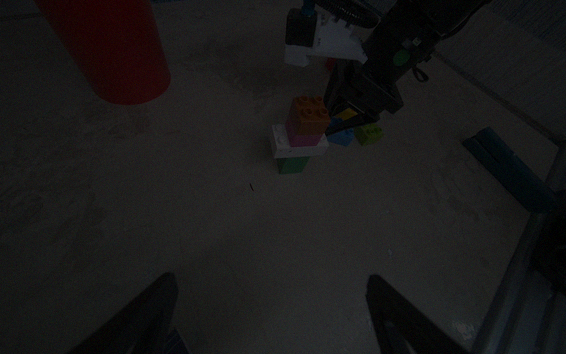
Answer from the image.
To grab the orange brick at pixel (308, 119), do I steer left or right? Right.
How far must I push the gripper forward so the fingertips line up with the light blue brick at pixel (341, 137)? ~22.9cm.
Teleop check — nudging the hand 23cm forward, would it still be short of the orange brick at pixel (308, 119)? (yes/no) No.
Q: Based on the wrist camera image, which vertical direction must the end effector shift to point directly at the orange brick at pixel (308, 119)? Up.
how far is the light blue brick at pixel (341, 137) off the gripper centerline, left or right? 10.0cm right.
